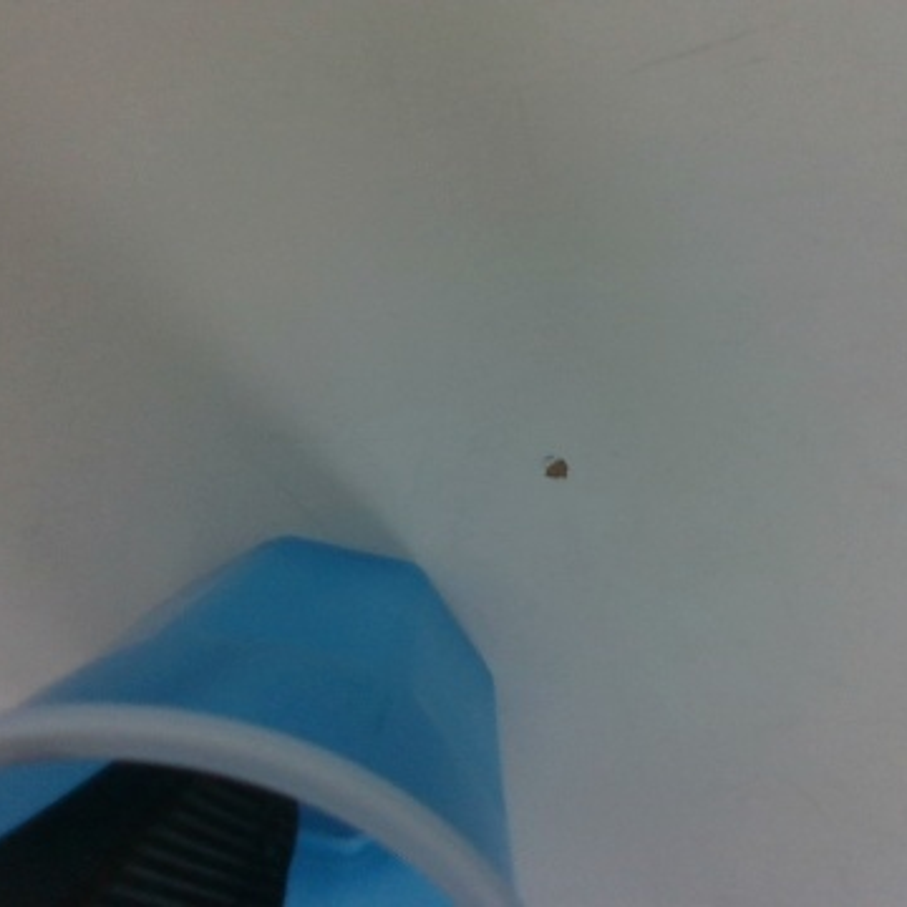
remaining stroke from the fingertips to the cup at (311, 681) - 0.025 m
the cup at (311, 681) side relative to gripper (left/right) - left
